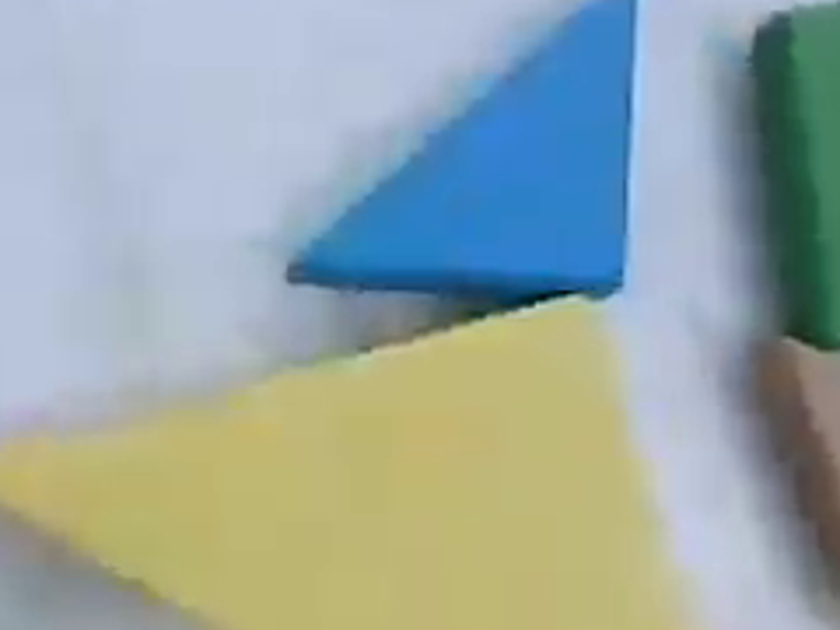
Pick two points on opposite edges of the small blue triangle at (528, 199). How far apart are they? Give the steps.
Actual span ≈ 2.4 cm
Endpoints: (453, 114), (610, 292)
Span in pixels = √((610 - 453)² + (292 - 114)²) = 237 px
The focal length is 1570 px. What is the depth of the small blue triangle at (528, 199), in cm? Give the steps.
Distance = focal length × actual span / span in pixels = 1570 × 2.4 / 237 = 15.9 cm
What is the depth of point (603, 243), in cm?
15.7
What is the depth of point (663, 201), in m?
0.166
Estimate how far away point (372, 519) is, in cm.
15.7
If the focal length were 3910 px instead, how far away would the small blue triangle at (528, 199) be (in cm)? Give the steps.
Distance = focal length × actual span / span in pixels = 3910 × 2.4 / 237 = 39.6 cm
